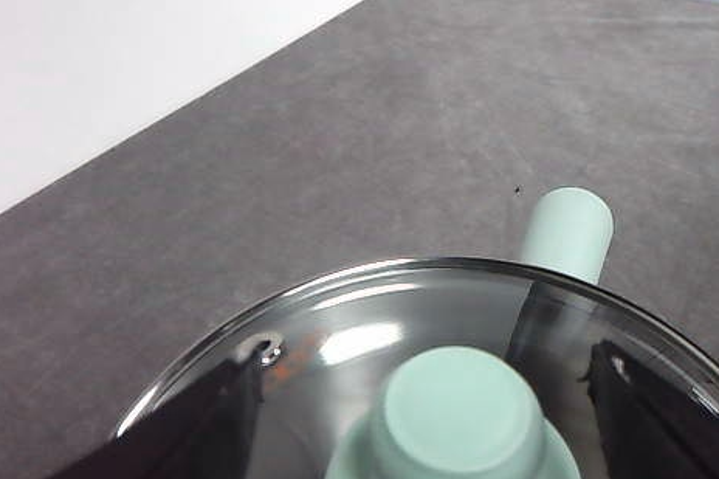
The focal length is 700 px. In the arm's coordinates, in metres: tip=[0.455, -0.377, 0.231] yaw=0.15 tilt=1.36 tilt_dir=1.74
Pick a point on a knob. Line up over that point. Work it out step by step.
Knob: pixel (456, 458)
Going straight down, the gripper lands at: (434, 386)
Gap right in the picture ≈ 0.004 m
Gap up in the picture ≈ -0.014 m
Picture right, in the arm's axes = (cos(yaw), sin(yaw)) = (cos(0.15), sin(0.15)) = (0.989, 0.149)
Picture up, in the arm's axes = (-sin(yaw), cos(yaw)) = (-0.149, 0.989)
Move = gap right * picture right + gap up * picture up = 0.004 * (0.989, 0.149) + (-0.014) * (-0.149, 0.989) = (0.006, -0.013) m
Target = tip + move = (0.455, -0.377) + (0.006, -0.013) = (0.461, -0.390) m
Length of the move = sqrt(0.006^2 + (-0.013)^2) = 0.014 m
Lined up before moving (within 0.02 m)? 0.014 < 0.02, so yes
